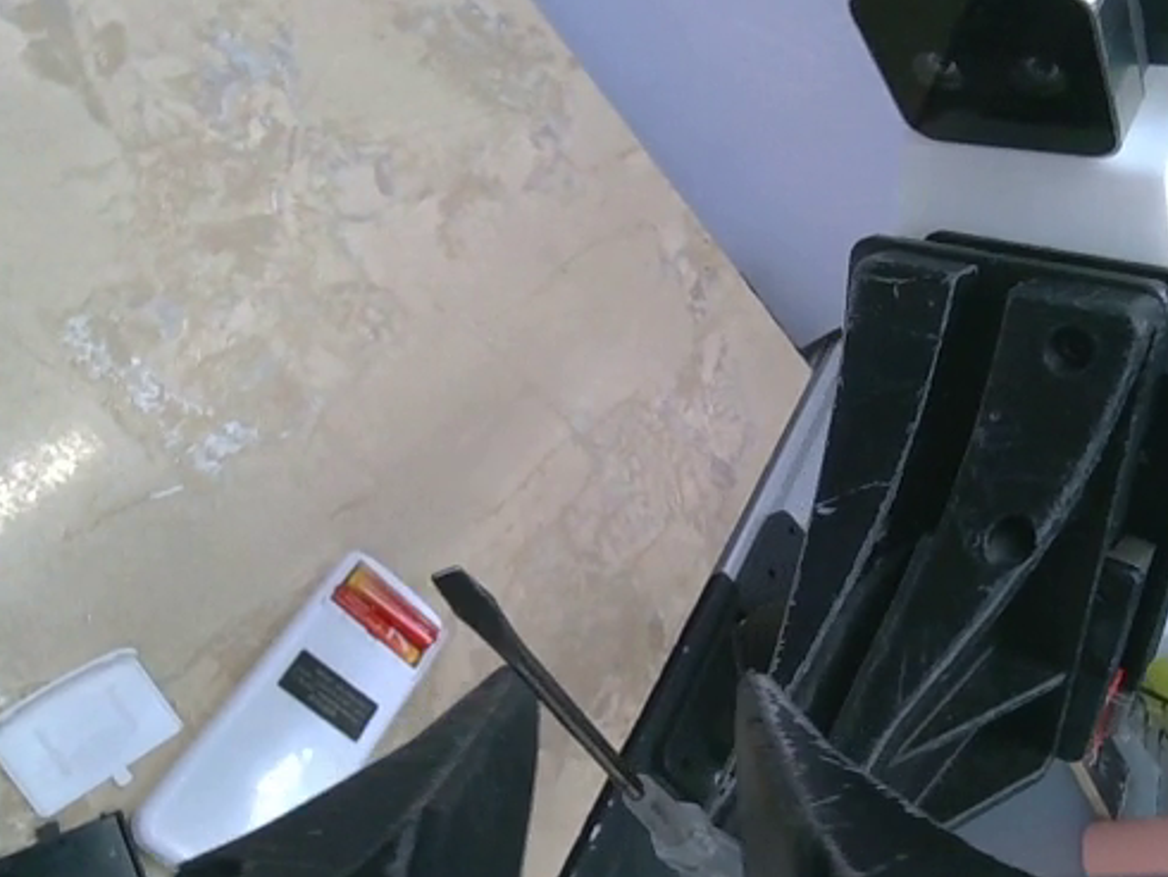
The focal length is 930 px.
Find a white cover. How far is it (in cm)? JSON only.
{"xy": [79, 732], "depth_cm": 30.0}
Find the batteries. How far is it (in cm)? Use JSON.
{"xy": [384, 611], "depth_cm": 37.5}
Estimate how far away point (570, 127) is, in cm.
57.1
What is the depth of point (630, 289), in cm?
56.5
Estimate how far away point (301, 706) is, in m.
0.336
